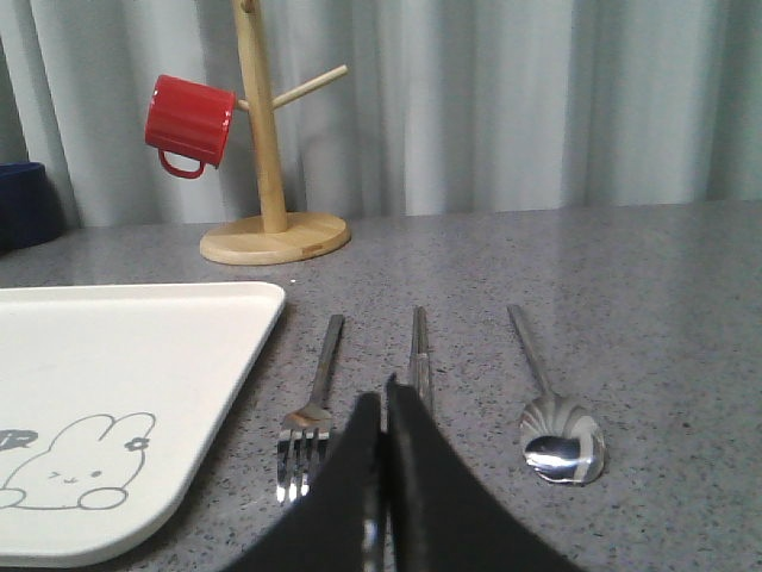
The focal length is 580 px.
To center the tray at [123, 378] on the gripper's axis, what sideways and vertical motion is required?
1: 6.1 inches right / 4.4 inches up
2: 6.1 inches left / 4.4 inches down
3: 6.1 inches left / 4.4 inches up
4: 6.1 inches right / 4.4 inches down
2
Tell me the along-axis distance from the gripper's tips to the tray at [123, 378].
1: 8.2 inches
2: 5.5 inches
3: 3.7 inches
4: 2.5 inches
1
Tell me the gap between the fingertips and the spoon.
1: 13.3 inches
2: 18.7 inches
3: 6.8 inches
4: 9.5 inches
3
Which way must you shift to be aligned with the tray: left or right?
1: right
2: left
2
